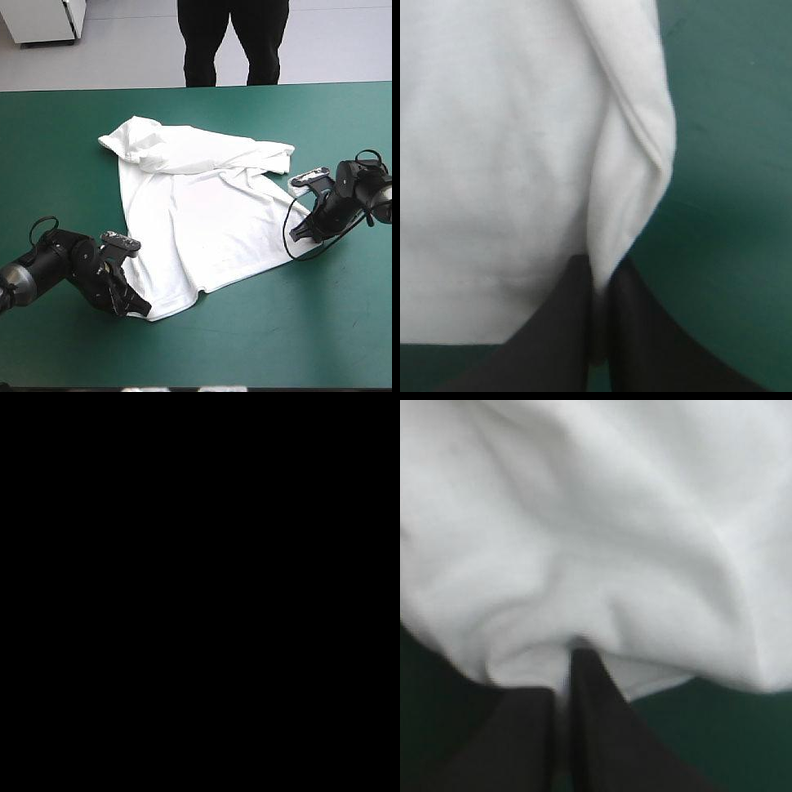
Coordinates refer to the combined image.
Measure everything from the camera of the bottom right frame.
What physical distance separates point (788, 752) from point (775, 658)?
44 mm

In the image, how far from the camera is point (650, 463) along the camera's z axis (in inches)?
4.08

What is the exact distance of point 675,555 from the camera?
0.364 ft

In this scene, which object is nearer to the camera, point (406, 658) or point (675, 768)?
point (675, 768)

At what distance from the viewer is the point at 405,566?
0.325 feet

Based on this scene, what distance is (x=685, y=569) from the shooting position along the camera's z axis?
11.3 cm

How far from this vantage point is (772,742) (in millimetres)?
148

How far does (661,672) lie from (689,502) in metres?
0.042

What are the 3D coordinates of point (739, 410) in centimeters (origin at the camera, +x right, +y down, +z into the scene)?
(3.0, -3.9, 10.5)

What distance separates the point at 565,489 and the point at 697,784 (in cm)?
5.9

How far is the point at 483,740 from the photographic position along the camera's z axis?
0.264 feet

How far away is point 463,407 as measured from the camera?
0.096 m

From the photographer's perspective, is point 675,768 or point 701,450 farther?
point 701,450

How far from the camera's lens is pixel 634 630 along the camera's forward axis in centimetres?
11.2

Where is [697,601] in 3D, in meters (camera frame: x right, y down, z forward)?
(0.022, 0.001, 0.115)

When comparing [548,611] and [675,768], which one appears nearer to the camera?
[675,768]

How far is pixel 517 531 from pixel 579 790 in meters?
0.052
